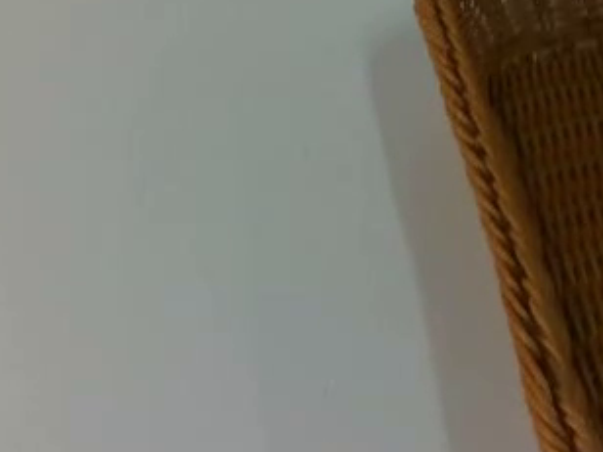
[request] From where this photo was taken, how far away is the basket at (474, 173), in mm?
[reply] 444mm from the camera.
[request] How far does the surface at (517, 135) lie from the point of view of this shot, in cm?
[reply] Close to 52.4cm.
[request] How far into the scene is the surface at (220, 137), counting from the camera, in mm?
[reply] 566mm.
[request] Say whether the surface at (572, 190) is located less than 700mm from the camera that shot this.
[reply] Yes
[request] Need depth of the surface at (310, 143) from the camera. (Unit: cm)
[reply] It's about 55.7cm away.
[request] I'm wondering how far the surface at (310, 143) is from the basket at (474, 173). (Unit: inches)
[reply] They're about 5.1in apart.
